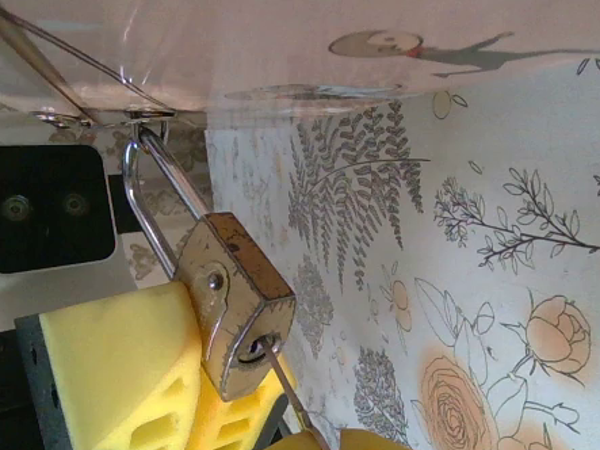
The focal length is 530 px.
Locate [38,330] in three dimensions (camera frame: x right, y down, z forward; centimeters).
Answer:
(-5.9, 2.4, 12.0)

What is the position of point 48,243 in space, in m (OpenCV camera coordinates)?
(-0.083, 0.006, 0.179)

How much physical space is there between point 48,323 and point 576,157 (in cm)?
11.3

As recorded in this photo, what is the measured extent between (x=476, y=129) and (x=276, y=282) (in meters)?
0.064

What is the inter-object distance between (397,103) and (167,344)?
10.0 centimetres

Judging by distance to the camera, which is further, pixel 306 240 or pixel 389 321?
pixel 306 240

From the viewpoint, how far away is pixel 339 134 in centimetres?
21.2

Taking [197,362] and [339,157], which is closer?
[197,362]

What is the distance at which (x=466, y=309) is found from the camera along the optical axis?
0.138m

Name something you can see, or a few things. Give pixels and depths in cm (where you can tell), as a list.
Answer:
- key (295, 405)
- small brass padlock (236, 302): 9.6 cm

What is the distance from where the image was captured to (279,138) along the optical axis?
300mm

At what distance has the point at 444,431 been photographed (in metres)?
0.157

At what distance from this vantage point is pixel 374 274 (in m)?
0.195

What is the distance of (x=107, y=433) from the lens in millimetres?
105

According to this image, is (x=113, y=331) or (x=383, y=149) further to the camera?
(x=383, y=149)

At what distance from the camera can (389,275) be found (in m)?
0.183

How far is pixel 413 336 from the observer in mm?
170

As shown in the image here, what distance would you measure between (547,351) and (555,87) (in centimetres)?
5.4
